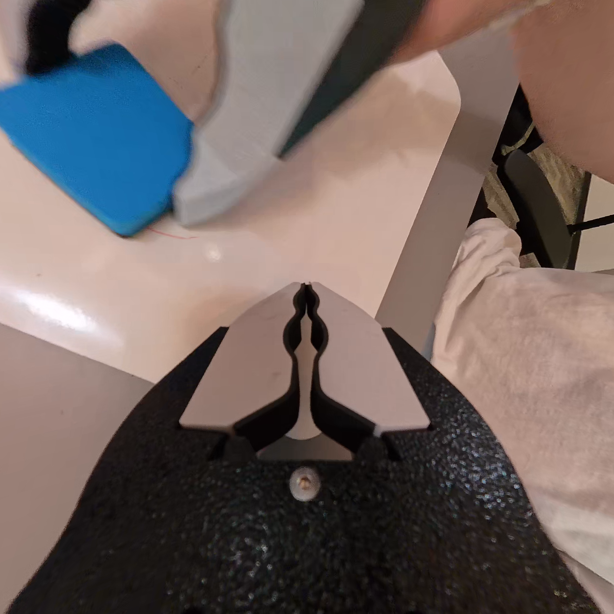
Determine the distance from the dark chair @ (x=531, y=206) to the eraser @ (x=90, y=139). The distance is about 55.5 centimeters.
What's the range from the camera to the white whiteboard @ (x=298, y=216)? Approximately 14.8 centimeters.
i need the depth for point (x=212, y=403) About 6.8 centimeters.
